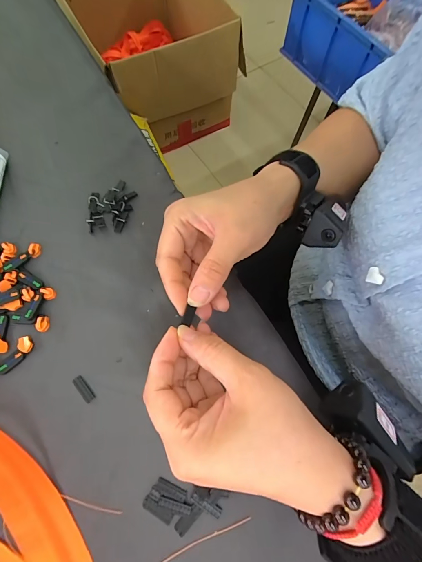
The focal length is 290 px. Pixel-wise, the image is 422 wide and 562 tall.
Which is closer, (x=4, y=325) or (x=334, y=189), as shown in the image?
(x=4, y=325)

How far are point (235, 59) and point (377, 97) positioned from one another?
1017mm

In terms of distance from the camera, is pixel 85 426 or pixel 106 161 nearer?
pixel 85 426

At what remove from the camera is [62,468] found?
0.750 feet

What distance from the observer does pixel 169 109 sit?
107.1 centimetres

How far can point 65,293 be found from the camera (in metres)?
0.282

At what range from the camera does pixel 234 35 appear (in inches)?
39.03

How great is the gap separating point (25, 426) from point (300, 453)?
0.714ft

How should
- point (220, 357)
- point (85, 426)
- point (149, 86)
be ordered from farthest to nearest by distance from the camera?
point (149, 86)
point (85, 426)
point (220, 357)

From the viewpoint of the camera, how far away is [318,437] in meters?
0.162

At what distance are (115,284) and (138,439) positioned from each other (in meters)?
0.141

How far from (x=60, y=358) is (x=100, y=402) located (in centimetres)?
5.4

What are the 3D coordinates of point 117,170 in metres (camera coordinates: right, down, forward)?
(-0.109, -0.128, 0.330)

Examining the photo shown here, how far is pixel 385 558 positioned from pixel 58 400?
0.239 metres

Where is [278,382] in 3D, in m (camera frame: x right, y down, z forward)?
(0.040, 0.061, 0.178)

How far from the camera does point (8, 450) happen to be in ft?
0.726

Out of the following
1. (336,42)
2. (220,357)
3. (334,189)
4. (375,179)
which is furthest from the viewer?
(336,42)

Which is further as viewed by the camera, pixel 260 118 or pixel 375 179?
pixel 260 118

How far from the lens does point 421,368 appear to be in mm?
220

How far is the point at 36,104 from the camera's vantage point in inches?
14.40

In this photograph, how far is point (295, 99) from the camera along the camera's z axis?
54.82 inches

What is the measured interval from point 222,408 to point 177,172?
3.957 feet

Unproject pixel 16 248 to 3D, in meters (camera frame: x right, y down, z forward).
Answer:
(-0.202, -0.034, 0.294)
